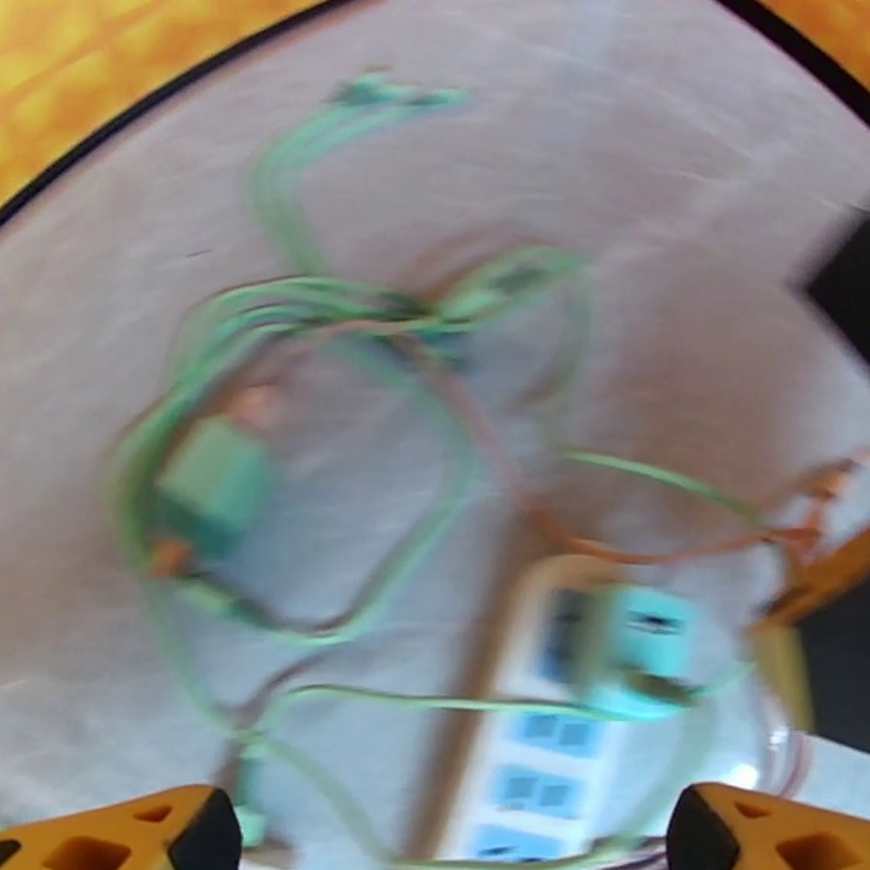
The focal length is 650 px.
To crop the mint green plug located at (215, 481) out of this picture while leaving the white power strip socket located at (527, 801) in, which edge, right or left, should the crop come from? Answer: Left.
After a horizontal flip of the picture, would the mint green plug located at (215, 481) sit further to the left or right than the white power strip socket located at (527, 801)? Answer: Right.
